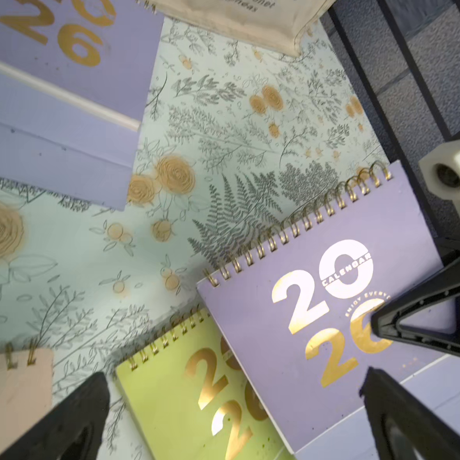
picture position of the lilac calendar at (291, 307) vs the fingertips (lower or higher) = higher
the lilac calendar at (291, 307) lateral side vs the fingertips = right
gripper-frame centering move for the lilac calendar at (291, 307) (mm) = 38 to the right / 32 down
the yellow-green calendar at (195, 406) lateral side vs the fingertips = left
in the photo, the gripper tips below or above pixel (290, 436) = above
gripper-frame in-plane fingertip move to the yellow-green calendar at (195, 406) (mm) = 29 to the left / 113 down
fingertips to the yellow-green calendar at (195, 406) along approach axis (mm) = 60
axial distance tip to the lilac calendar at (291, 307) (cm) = 7.2
